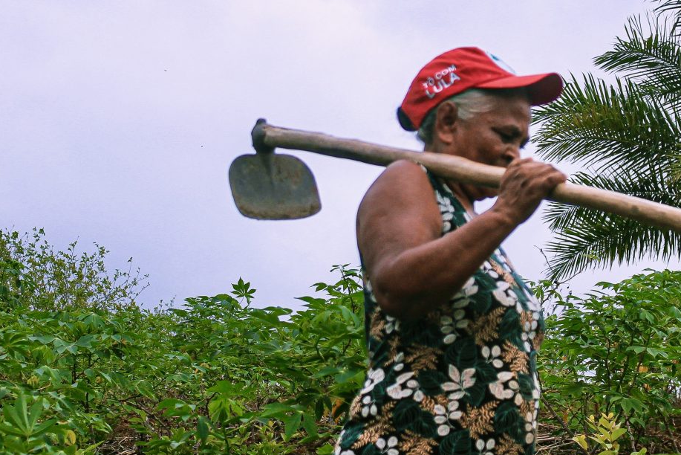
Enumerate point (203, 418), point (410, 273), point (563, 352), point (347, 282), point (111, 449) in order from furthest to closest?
1. point (111, 449)
2. point (563, 352)
3. point (347, 282)
4. point (203, 418)
5. point (410, 273)

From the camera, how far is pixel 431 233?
6.66 ft

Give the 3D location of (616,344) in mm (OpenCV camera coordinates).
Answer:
(1017, 432, 4025)

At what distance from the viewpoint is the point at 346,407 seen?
9.59 feet

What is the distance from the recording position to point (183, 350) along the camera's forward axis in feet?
16.4

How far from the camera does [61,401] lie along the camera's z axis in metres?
3.07

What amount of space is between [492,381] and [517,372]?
55 mm

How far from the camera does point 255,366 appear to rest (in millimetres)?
3468

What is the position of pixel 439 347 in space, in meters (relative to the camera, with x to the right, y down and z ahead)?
(0.18, 0.22, 2.04)

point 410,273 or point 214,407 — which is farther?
point 214,407

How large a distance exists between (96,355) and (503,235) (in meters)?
2.67

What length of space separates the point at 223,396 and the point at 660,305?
1922 mm

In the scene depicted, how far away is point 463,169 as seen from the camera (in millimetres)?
2167

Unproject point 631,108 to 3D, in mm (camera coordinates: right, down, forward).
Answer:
(3343, -1358, 12426)

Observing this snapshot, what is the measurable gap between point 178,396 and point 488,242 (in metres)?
3.72

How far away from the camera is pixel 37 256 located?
1283 centimetres

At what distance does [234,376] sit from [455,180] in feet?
8.02

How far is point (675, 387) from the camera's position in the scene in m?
4.41

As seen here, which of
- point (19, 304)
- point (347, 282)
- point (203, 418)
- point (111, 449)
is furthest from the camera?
point (19, 304)

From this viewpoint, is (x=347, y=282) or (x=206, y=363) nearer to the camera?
(x=347, y=282)

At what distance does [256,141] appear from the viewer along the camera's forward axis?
9.20ft

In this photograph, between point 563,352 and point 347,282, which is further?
point 563,352

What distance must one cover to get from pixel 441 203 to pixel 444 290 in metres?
0.32
